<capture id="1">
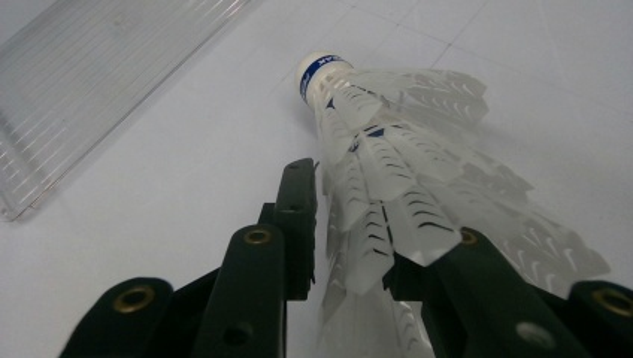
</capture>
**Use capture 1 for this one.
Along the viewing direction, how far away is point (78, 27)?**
about 233 millimetres

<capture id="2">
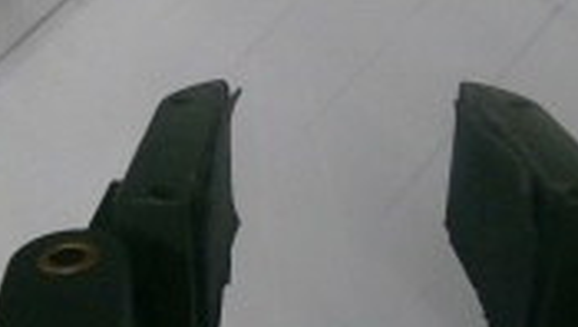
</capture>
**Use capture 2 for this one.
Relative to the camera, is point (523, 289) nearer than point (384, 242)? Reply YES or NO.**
YES

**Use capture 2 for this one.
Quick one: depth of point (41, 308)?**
about 65 millimetres

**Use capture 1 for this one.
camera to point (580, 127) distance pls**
about 130 millimetres

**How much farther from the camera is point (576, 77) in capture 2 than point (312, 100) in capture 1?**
47 millimetres

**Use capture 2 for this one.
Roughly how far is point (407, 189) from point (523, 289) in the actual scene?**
about 96 millimetres

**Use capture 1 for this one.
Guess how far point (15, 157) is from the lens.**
about 193 millimetres

